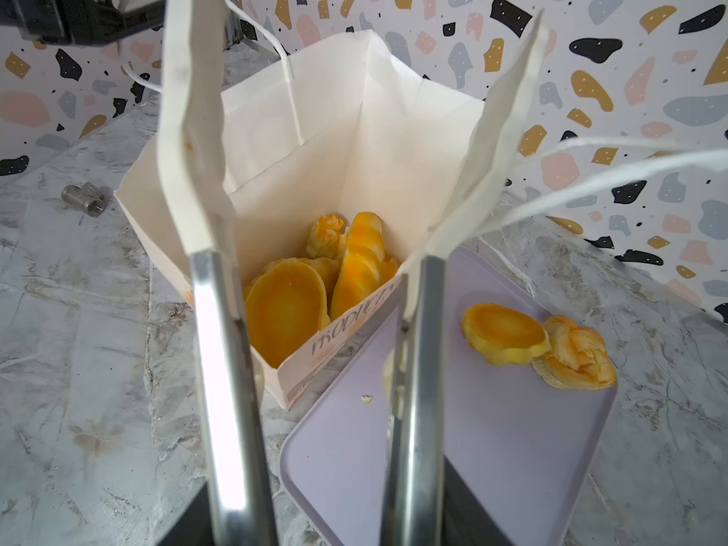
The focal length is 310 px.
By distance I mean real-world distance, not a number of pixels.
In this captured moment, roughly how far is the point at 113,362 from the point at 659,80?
2.341 ft

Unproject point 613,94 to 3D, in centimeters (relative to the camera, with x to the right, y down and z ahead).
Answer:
(31.6, -21.4, 42.4)

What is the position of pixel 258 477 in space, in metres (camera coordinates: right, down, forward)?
(-0.019, 0.035, 0.055)

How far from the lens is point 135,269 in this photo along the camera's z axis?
0.384 m

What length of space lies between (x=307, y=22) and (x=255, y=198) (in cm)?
51.8

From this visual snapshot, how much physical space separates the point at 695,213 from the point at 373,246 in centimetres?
47.2

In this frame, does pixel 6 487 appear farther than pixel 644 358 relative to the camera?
No

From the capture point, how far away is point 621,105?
428 mm

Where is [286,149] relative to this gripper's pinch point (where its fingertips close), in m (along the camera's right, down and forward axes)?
(-0.048, -0.137, 0.131)

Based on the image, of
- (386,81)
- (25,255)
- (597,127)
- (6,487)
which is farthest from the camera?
(597,127)

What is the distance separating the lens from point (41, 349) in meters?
0.323

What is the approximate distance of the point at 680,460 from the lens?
41.2 centimetres

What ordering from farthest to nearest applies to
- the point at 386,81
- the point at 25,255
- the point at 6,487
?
the point at 25,255 → the point at 6,487 → the point at 386,81

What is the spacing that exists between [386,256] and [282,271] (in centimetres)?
13.6

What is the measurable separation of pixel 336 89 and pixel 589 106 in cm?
39.5

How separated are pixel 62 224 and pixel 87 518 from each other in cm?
34.9

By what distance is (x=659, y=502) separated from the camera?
38.6 centimetres

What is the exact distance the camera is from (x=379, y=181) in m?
0.302

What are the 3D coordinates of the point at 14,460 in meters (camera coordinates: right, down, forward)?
(-0.358, 0.180, 0.279)

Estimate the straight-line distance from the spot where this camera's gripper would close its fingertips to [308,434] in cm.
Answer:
27.8

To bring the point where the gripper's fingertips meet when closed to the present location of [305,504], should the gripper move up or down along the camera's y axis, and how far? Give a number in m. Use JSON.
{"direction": "down", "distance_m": 0.172}

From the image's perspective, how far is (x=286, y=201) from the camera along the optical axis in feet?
0.871

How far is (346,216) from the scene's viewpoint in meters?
0.367

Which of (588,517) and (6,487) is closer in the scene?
(6,487)

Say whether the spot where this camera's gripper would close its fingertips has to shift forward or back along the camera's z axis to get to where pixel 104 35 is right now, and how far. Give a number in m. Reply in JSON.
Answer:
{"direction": "forward", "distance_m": 0.053}

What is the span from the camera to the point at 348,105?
0.250 metres

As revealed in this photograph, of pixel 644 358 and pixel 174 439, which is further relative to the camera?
pixel 644 358
